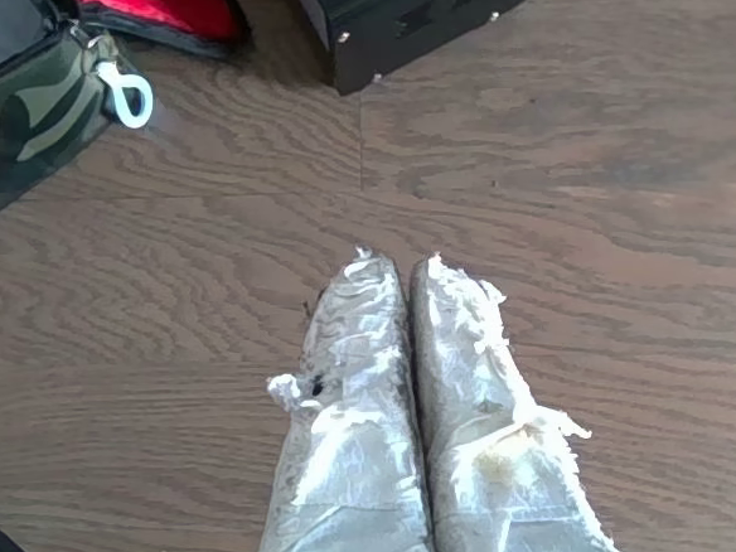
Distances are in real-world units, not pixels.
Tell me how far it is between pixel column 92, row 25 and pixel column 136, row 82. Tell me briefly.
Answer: About 8.0 cm, straight-line.
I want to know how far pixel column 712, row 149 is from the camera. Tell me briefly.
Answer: That's 64.5 cm.
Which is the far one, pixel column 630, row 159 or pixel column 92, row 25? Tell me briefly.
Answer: The more distant is pixel column 630, row 159.
